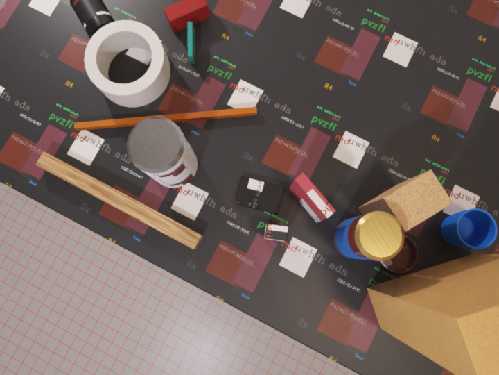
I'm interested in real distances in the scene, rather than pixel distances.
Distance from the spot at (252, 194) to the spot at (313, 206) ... 3.8 inches
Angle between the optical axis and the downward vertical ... 8 deg
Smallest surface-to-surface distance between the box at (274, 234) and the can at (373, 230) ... 2.6 inches
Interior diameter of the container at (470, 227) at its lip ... 1.8 inches
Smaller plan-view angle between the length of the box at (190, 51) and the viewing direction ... 2 deg
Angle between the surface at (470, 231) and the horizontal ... 0 deg
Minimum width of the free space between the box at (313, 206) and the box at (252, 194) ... 0.2 inches
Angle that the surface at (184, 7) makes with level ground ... 0 deg
